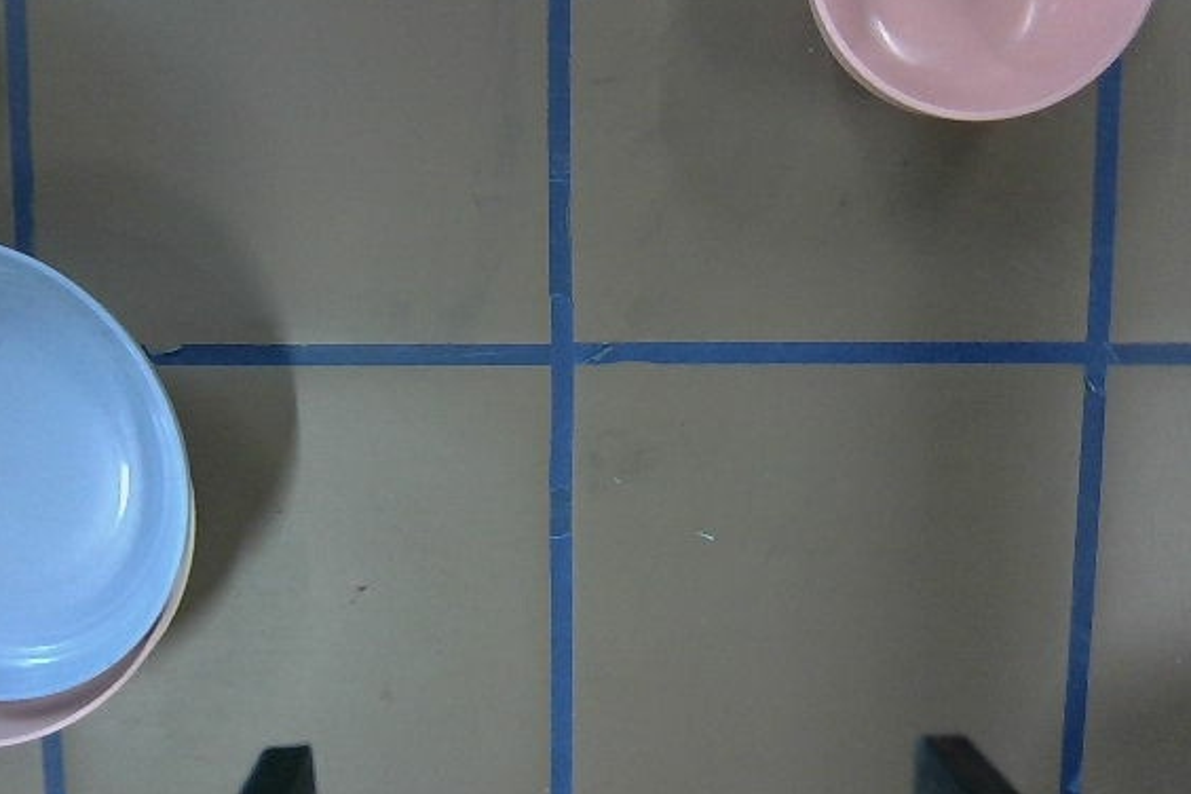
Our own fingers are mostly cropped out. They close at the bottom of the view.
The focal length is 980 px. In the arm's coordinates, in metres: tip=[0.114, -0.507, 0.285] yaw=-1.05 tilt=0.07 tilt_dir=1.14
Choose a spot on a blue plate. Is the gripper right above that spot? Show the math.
Blue plate: at (22, 471)
Spot straight below the gripper: (593, 514)
Offset right in the picture ≈ -0.259 m
Offset up in the picture ≈ 0.025 m
Picture right, in the arm's axes = (cos(yaw), sin(yaw)) = (cos(-1.05), sin(-1.05)) = (0.498, -0.867)
Picture up, in the arm's axes = (-sin(yaw), cos(yaw)) = (0.867, 0.498)
Move = offset right * picture right + offset up * picture up = -0.259 * (0.498, -0.867) + 0.025 * (0.867, 0.498) = (-0.107, 0.237) m
Target = tip + move = (0.114, -0.507) + (-0.107, 0.237) = (0.007, -0.270) m
Length of the move = sqrt((-0.107)^2 + 0.237^2) = 0.260 m
Lined up (within 0.02 m)? 0.260 >= 0.02, so no
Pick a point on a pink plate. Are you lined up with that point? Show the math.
Pink plate: at (961, 9)
Spot straight below the gripper: (593, 514)
Offset right in the picture ≈ 0.161 m
Offset up in the picture ≈ 0.219 m
Picture right, in the arm's axes = (cos(yaw), sin(yaw)) = (cos(-1.05), sin(-1.05)) = (0.498, -0.867)
Picture up, in the arm's axes = (-sin(yaw), cos(yaw)) = (0.867, 0.498)
Move = offset right * picture right + offset up * picture up = 0.161 * (0.498, -0.867) + 0.219 * (0.867, 0.498) = (0.270, -0.031) m
Target = tip + move = (0.114, -0.507) + (0.270, -0.031) = (0.384, -0.538) m
Length of the move = sqrt(0.270^2 + (-0.031)^2) = 0.272 m
Lined up (within 0.02 m)? 0.272 >= 0.02, so no
